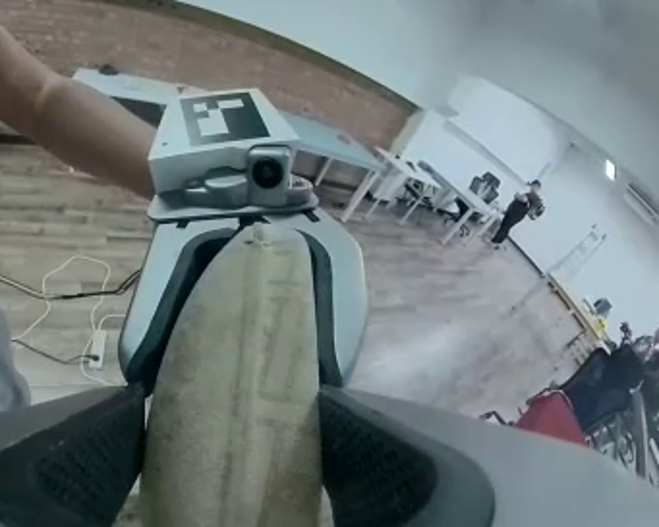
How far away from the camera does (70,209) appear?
62.66 inches

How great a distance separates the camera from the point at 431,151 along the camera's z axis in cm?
482.6

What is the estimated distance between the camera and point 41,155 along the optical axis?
1715 mm

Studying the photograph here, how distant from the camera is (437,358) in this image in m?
2.843

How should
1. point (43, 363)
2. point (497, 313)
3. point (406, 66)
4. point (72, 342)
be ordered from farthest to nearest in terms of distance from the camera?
point (497, 313) > point (406, 66) > point (72, 342) > point (43, 363)

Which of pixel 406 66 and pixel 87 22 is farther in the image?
pixel 406 66

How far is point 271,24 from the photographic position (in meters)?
2.258

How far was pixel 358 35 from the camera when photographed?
2786 mm

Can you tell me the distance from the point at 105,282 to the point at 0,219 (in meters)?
1.001

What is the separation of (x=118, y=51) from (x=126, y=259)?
1925 millimetres

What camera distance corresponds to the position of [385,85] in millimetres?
3456

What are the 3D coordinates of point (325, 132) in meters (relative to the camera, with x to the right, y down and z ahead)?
(0.013, -1.497, 3.238)

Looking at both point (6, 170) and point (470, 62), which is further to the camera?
point (470, 62)

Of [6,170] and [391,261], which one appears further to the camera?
[391,261]

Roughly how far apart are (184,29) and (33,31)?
1354mm

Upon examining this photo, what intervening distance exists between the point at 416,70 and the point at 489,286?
359.8cm

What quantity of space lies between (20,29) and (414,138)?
15.832 feet

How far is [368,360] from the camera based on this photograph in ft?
7.586

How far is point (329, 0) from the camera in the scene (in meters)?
2.351

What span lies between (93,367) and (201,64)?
108.22 inches

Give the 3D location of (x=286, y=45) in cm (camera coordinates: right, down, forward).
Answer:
(-29.4, -223.0, 256.5)

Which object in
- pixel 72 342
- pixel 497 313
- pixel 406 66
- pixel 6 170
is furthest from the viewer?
pixel 497 313

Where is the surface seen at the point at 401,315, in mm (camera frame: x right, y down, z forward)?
(713, 509, 2986)
